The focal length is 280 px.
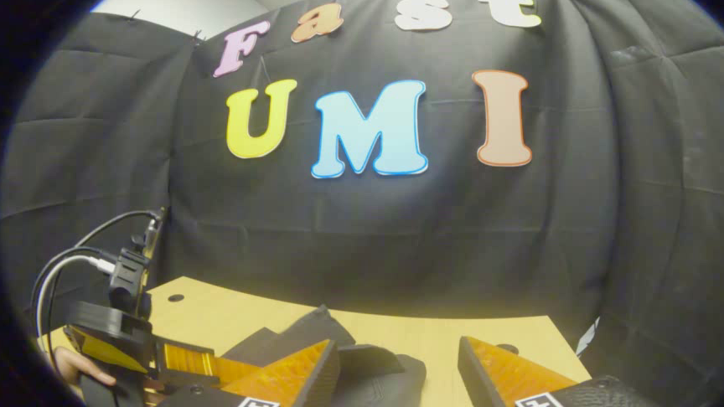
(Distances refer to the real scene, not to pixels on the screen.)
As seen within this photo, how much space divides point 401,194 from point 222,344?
1.852 ft

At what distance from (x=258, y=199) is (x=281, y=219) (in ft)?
0.393

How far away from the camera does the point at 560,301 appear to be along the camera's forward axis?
50.0cm

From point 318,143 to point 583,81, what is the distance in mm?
776

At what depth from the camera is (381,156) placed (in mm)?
666

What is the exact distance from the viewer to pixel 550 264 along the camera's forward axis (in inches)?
20.38

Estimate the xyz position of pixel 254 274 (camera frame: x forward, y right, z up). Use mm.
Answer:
(834, -375, -265)

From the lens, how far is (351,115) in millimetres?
700

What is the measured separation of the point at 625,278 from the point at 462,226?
0.441 metres

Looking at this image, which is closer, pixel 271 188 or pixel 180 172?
pixel 271 188

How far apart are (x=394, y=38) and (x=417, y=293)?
0.835m

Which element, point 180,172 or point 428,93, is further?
point 180,172

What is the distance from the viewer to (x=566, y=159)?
1.632 ft

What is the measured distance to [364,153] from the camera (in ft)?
2.245

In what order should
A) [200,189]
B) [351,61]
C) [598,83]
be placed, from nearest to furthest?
[598,83] → [351,61] → [200,189]

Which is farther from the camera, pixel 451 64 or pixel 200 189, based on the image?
pixel 200 189

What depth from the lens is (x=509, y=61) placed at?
543mm

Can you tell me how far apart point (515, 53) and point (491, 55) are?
7.4 cm

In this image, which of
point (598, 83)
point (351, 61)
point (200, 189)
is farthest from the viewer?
point (200, 189)

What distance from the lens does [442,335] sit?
1.449ft

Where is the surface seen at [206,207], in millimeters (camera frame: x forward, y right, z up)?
(930, -618, -6)

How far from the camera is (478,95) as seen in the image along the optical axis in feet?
1.892

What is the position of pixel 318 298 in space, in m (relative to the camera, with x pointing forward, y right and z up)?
(0.742, -0.135, -0.316)
